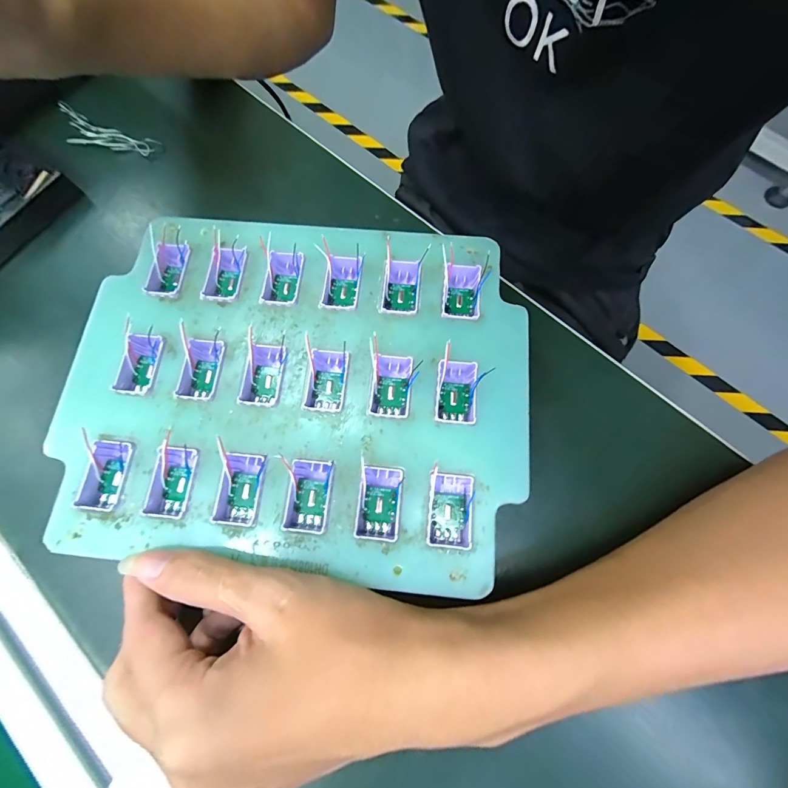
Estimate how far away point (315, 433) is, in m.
0.169
